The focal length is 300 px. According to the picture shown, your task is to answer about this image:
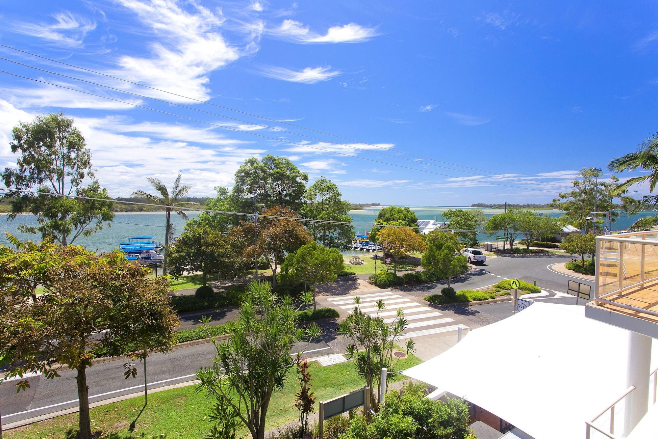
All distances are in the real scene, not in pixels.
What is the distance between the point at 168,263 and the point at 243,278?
766 centimetres

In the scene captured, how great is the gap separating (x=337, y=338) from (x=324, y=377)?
140 inches

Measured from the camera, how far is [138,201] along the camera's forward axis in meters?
23.9

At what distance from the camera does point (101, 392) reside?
980 centimetres

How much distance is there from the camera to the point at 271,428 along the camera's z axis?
7969mm

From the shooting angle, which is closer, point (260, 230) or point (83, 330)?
point (83, 330)

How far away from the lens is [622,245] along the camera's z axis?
174 inches

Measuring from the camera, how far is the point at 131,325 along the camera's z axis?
7.15m

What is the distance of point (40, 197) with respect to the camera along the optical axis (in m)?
19.3

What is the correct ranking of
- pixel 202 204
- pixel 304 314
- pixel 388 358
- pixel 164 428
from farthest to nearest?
pixel 202 204
pixel 304 314
pixel 388 358
pixel 164 428

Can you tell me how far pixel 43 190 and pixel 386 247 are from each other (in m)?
24.0

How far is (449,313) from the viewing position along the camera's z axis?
56.6ft

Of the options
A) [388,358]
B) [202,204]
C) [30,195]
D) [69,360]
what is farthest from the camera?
[202,204]

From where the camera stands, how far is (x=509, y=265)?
3073 cm

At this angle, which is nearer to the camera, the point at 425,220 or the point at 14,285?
the point at 14,285

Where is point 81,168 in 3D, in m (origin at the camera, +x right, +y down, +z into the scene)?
(-17.34, -3.54, 20.77)

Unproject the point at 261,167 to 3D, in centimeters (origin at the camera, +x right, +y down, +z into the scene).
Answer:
(-650, -496, 2853)

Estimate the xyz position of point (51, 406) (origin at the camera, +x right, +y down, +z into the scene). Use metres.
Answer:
(-8.50, 5.71, 9.09)

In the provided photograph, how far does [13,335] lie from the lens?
553cm

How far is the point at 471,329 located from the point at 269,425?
11281 mm

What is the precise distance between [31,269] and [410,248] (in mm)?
20945

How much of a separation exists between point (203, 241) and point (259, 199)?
439 inches

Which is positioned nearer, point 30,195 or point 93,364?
point 93,364
